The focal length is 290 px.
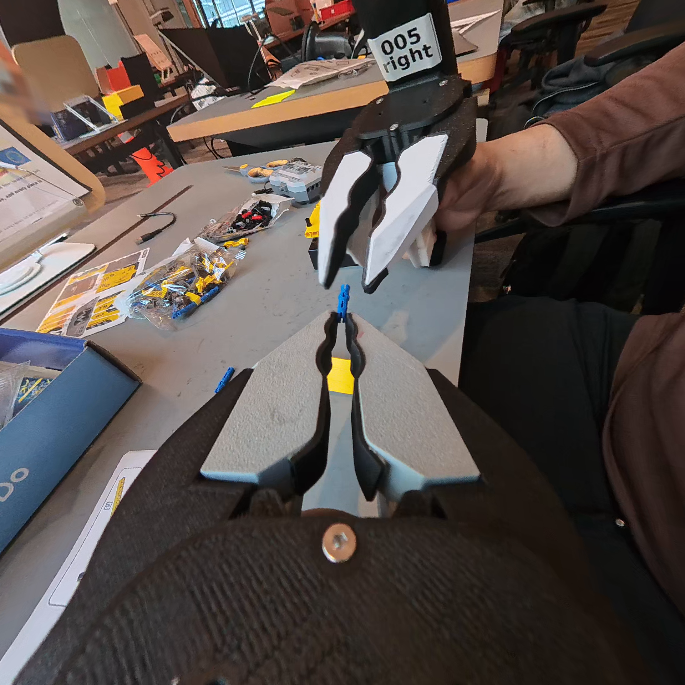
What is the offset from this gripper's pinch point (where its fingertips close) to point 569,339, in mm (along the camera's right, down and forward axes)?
(223, 12, 130)

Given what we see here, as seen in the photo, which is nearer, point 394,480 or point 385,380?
point 394,480

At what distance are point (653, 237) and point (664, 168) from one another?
0.524m

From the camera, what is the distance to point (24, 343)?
0.253m

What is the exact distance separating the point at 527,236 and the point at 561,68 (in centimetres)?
44.8

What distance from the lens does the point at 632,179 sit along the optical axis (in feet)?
0.807

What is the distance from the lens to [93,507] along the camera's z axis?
189 mm

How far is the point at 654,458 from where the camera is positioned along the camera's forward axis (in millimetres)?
181

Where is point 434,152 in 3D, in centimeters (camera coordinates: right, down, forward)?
(5.1, -10.6, 16.0)

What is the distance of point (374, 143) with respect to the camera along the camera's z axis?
0.190 m

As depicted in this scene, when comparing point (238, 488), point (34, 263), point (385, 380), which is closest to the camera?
point (238, 488)

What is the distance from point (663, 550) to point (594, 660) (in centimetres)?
22.0

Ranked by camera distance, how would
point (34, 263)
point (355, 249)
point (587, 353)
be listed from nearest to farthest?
point (355, 249), point (587, 353), point (34, 263)

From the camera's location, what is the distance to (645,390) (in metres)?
0.204

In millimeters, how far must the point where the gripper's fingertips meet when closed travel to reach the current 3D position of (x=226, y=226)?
316

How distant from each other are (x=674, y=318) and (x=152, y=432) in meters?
0.471

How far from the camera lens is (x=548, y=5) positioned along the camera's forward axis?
1939mm

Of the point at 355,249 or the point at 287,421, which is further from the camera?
the point at 355,249

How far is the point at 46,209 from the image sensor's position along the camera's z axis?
1.367 feet

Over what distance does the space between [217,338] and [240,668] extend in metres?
0.265

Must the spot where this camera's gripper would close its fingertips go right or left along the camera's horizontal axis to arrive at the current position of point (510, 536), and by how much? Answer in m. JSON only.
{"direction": "right", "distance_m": 0.032}

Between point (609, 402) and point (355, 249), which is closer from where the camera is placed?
point (355, 249)

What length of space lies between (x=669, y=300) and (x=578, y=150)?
0.261 m

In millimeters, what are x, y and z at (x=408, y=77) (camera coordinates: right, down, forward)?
(44, -178, 193)

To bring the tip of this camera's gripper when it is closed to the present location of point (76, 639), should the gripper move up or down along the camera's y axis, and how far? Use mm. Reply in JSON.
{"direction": "down", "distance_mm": 59}

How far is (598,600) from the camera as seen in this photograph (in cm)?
4.7

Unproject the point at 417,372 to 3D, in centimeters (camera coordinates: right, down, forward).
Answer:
(2.4, 1.0, 9.4)
